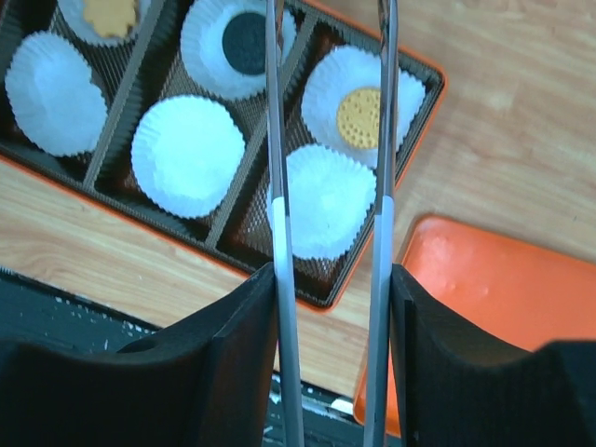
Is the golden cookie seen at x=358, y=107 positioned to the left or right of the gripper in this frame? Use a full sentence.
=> To line up with the golden cookie seen at x=358, y=107, the gripper must shift right.
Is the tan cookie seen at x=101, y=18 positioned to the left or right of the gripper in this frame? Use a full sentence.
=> To line up with the tan cookie seen at x=101, y=18, the gripper must shift left.
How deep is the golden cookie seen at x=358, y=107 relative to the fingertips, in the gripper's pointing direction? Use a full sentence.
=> Along the tool axis, the golden cookie seen at x=358, y=107 sits beyond the tool tip by 7.6 inches.
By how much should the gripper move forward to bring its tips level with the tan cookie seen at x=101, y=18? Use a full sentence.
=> Along where the gripper points, the separation between its tips and the tan cookie seen at x=101, y=18 is 9.4 inches.
